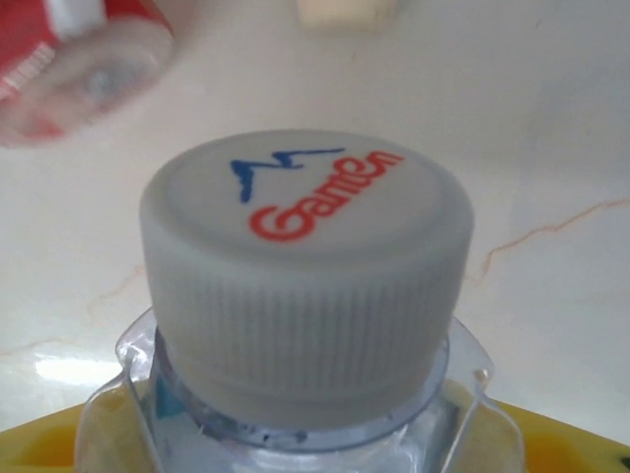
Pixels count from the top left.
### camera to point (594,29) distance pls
0.167 m

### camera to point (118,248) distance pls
0.179 m

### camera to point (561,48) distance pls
0.168 m

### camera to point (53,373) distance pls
0.186 m

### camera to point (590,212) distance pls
0.177 m

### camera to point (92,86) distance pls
0.137 m

